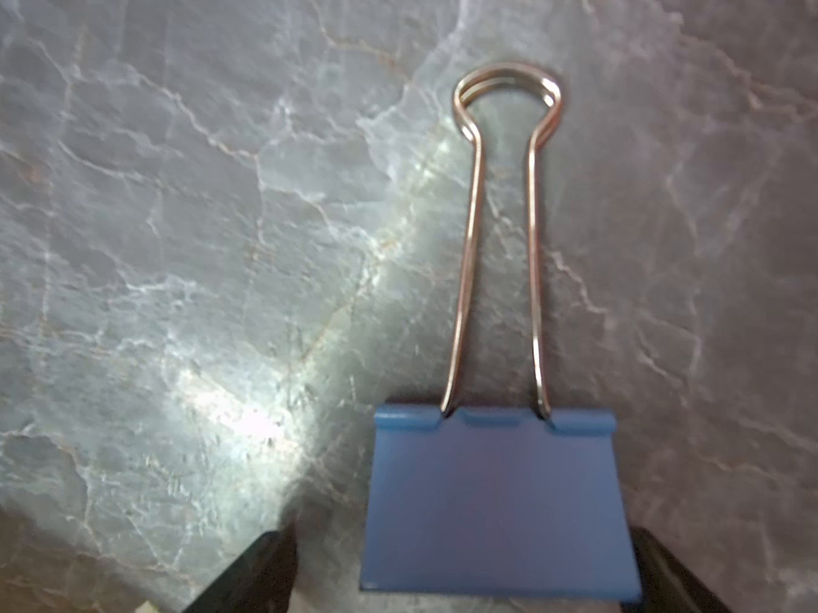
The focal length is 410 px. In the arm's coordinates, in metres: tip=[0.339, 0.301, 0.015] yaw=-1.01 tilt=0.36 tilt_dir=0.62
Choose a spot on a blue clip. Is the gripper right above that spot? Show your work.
Blue clip: at (494, 505)
Going straight down, the gripper lands at: (451, 547)
Gap right in the image ≈ 0.008 m
Gap up in the image ≈ 0.021 m
Image right, in the arm's axes = (cos(yaw), sin(yaw)) = (cos(-1.01), sin(-1.01)) = (0.532, -0.847)
Image up, in the arm's axes = (-sin(yaw), cos(yaw)) = (0.847, 0.532)
Move = gap right × image right + gap up × image up = 0.008 × (0.532, -0.847) + 0.021 × (0.847, 0.532) = (0.022, 0.004) m
New position = tip + move = (0.339, 0.301) + (0.022, 0.004) = (0.361, 0.305) m
Distance to move = √(0.022² + 0.004²) = 0.022 m
Lined up (within 0.02 m)? 0.022 ≥ 0.02, so no
